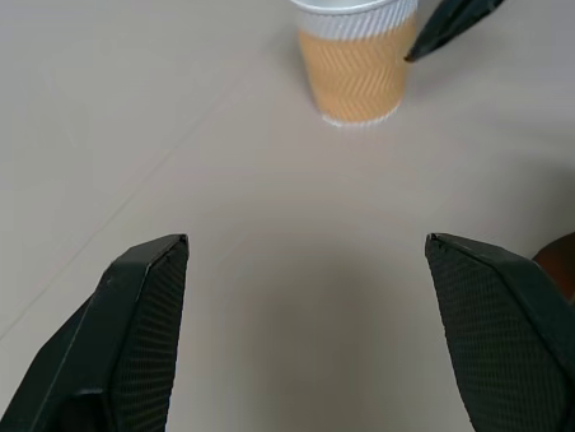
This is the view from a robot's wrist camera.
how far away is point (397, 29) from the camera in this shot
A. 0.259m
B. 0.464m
A. 0.259m
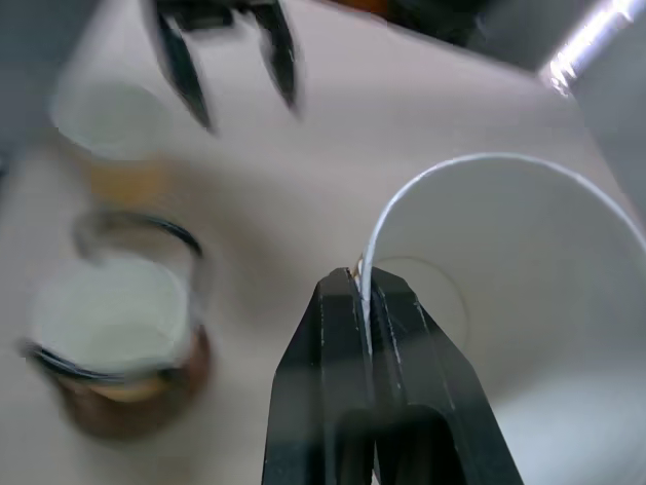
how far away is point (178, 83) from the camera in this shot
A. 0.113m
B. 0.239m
B. 0.239m
